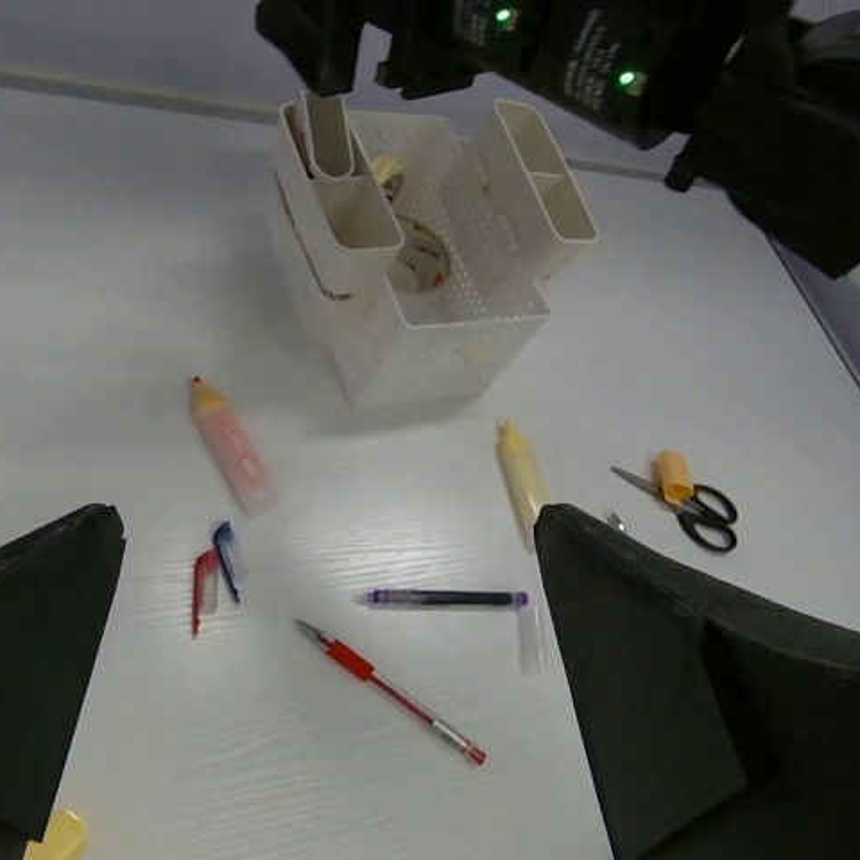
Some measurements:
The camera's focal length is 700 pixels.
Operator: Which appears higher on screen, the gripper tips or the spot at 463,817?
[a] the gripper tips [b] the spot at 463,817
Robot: [a] the gripper tips
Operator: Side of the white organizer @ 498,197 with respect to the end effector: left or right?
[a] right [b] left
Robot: [a] right
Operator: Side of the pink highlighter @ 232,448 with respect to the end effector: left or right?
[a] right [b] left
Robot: [b] left
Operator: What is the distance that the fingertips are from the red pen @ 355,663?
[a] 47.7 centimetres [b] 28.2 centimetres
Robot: [b] 28.2 centimetres
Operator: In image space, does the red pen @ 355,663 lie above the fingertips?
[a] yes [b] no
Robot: [b] no
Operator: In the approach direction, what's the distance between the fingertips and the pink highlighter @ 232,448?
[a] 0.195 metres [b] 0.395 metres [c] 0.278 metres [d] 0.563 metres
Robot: [a] 0.195 metres
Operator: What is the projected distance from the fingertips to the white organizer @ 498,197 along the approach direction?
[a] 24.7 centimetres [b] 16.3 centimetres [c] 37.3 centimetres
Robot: [c] 37.3 centimetres
